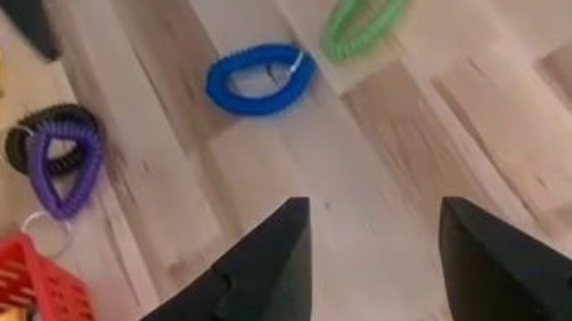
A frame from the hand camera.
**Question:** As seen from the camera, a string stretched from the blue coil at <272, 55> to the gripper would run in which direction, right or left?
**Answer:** Right

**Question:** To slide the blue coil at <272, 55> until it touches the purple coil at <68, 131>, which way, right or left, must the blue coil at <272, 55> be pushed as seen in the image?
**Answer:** Left

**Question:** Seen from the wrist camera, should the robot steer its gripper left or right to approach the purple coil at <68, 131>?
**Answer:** Left

